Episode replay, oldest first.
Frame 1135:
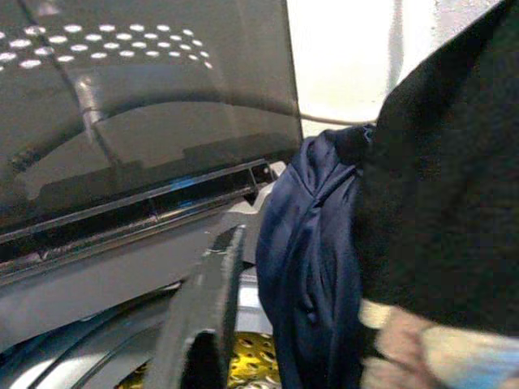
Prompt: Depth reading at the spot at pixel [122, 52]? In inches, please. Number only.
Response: 10.3

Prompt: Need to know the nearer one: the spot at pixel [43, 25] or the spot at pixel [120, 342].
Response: spot at pixel [43, 25]

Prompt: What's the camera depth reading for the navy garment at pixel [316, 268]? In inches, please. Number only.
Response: 10.6

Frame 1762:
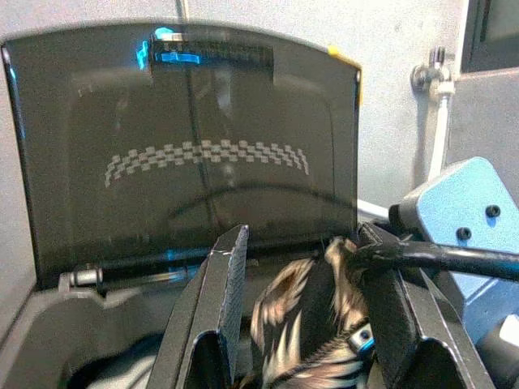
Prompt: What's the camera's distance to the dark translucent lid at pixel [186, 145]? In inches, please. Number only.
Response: 16.3

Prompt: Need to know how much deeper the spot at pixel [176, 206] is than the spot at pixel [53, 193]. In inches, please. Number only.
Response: 2.2

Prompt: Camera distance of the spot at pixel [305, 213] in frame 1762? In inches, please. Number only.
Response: 19.3

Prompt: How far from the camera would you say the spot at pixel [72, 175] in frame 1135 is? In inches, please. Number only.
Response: 11.0

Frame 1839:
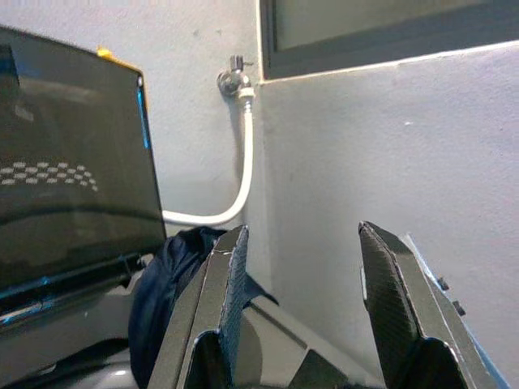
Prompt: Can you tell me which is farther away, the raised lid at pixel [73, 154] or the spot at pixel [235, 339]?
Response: raised lid at pixel [73, 154]

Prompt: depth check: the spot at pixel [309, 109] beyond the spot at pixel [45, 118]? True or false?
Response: True.

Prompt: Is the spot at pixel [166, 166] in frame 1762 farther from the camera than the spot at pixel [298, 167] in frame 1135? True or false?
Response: True.

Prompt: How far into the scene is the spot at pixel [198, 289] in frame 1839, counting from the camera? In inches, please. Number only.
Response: 3.2

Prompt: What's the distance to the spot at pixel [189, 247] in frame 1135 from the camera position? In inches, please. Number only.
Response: 12.9

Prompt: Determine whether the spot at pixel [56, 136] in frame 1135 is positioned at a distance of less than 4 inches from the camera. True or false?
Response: False.

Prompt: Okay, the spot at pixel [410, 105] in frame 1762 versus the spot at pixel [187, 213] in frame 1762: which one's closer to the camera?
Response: spot at pixel [187, 213] in frame 1762

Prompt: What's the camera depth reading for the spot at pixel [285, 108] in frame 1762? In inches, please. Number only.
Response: 17.5

